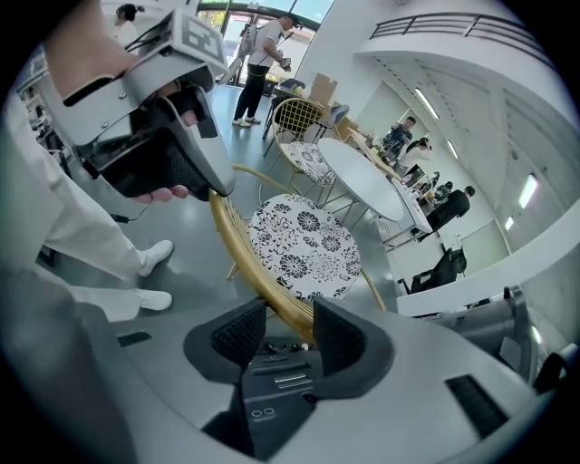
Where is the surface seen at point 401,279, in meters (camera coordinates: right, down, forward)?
(1.671, 0.729, 1.668)

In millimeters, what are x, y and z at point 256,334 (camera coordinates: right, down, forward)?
(-23, 71, 79)

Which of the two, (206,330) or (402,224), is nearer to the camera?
(206,330)

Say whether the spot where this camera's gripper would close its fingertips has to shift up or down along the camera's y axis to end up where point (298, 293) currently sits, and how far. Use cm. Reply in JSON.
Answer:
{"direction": "down", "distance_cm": 10.4}

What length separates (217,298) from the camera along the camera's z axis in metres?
0.65

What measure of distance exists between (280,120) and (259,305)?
4.935 feet

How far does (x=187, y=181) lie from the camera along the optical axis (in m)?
0.12

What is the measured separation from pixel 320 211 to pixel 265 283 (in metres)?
0.50

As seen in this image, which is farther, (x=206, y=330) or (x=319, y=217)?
(x=319, y=217)

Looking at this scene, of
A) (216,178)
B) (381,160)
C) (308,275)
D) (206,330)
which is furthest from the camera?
(381,160)

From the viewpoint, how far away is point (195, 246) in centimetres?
73.0

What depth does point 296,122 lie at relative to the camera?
3.718 feet

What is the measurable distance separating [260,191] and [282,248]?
85.5 centimetres

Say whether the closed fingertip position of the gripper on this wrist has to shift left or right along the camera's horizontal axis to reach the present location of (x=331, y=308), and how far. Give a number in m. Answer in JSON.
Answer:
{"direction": "right", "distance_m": 0.032}

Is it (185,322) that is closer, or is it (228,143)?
(185,322)

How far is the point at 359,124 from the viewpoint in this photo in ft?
11.78

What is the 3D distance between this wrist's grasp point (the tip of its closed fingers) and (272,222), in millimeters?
351

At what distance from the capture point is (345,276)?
0.41 metres

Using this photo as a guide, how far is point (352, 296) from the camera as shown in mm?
831

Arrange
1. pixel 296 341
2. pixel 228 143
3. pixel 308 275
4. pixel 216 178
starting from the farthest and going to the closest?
pixel 228 143 → pixel 296 341 → pixel 308 275 → pixel 216 178

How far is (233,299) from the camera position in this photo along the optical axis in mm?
674

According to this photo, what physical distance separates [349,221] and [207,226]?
1129 millimetres

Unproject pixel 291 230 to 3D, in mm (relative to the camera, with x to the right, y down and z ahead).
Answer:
(4, -2, 458)

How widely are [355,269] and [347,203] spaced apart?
101.6cm

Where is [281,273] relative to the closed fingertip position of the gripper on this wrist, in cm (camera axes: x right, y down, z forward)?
(-1.6, 5.7, 24.2)

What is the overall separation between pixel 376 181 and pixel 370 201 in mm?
226

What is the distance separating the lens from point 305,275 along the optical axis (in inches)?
14.72
